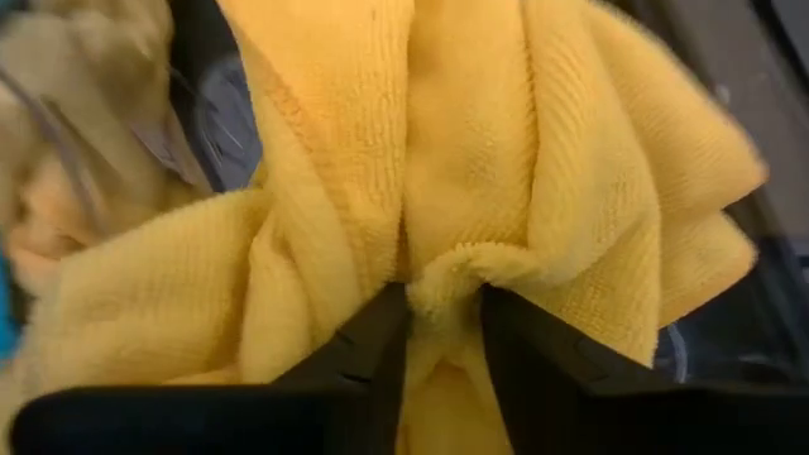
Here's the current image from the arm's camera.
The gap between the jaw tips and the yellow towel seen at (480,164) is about 0.038 metres.
